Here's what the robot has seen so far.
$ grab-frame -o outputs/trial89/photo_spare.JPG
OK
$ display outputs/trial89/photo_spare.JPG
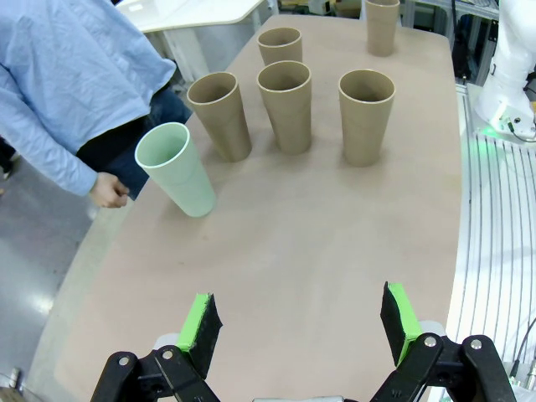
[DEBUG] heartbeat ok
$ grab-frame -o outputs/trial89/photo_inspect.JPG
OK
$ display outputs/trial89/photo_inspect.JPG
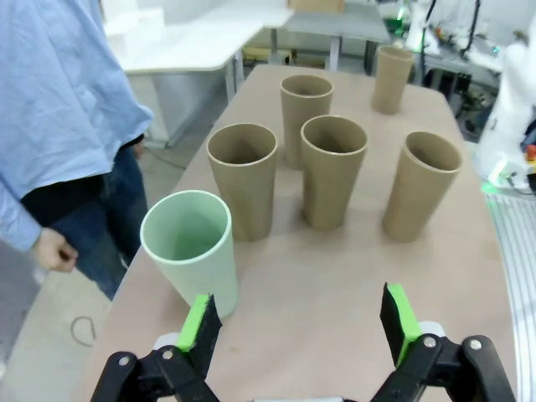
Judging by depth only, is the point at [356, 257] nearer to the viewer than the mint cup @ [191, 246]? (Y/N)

N

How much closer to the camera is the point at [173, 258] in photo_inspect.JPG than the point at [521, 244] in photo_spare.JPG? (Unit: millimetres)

205 millimeters

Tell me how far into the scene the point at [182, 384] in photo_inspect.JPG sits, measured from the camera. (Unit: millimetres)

~75 millimeters

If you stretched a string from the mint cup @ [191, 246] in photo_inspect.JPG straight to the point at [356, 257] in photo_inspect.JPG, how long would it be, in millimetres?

~237 millimeters

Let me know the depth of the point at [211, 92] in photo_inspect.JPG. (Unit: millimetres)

~2706 millimeters

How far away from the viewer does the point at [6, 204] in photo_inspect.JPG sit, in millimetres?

~386 millimeters

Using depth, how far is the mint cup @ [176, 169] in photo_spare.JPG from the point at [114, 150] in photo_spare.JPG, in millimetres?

~439 millimeters

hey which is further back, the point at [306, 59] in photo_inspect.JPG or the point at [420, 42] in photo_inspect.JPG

the point at [306, 59] in photo_inspect.JPG

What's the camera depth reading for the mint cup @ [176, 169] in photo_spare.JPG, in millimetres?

~412 millimeters

